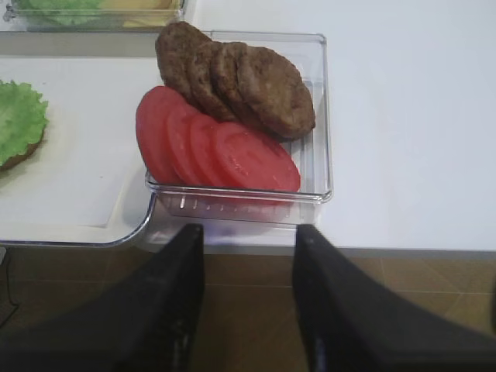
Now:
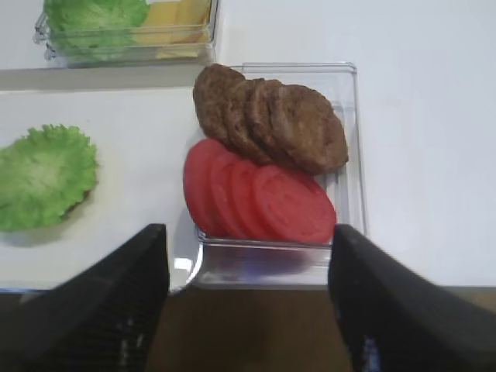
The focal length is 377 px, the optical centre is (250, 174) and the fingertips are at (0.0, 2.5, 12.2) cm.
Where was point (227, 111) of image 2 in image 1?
[191, 64]
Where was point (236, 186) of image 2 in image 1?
[195, 136]
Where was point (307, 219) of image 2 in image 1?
[270, 177]
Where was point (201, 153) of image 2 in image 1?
[159, 100]
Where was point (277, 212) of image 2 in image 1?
[238, 165]
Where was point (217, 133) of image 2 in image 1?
[179, 85]
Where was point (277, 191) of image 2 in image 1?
[239, 146]
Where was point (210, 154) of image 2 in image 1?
[169, 102]
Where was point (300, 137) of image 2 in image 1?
[266, 94]
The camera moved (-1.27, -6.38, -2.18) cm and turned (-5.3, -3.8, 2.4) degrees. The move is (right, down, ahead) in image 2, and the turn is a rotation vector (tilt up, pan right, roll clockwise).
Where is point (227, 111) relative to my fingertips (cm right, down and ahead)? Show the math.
Match in image 1: (191, 64)
Lens distortion: small
With the camera's turn undone = (191, 64) rotated by (5.3, 3.8, -2.4) degrees = (210, 28)
Parallax in y = 28 - 111 = -83 px
Pixels from centre = 28 - 174 = -146 px
Depth = (focal length · move down - pixels from centre · move ahead) / parallax = (377 · (-6.38) - (-146) · (-2.18)) / (-83) = (-2405.26 - 318.28) / (-83) = -2723.54 / (-83) = 32.8 cm
Right of the camera = (x - centre x) · depth / focal length = (227 - 250) · 32.8 / 377 = -2.0 cm
Down from the camera = (y - centre y) · depth / focal length = (111 - 174) · 32.8 / 377 = -5.5 cm
Offset = (right, down, depth) - fingertips = (-2.0, -5.5, 32.8) - (0.0, 2.5, 12.2) = (-2.0, -8.0, 20.6) cm
Between the fingers? no
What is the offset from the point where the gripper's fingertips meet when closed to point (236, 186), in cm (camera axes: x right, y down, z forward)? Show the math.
Match in image 1: (195, 136)
Lens distortion: small
With the camera's turn undone = (195, 136) rotated by (5.3, 3.8, -2.4) degrees = (217, 103)
Parallax in y = 103 - 186 = -83 px
Pixels from centre = 103 - 174 = -71 px
Depth = (focal length · move down - pixels from centre · move ahead) / parallax = (377 · (-6.38) - (-71) · (-2.18)) / (-83) = (-2405.26 - 154.78) / (-83) = -2560.04 / (-83) = 30.8 cm
Right of the camera = (x - centre x) · depth / focal length = (236 - 250) · 30.8 / 377 = -1.1 cm
Down from the camera = (y - centre y) · depth / focal length = (186 - 174) · 30.8 / 377 = 1.0 cm
Offset = (right, down, depth) - fingertips = (-1.1, 1.0, 30.8) - (0.0, 2.5, 12.2) = (-1.1, -1.5, 18.6) cm
Between the fingers? no
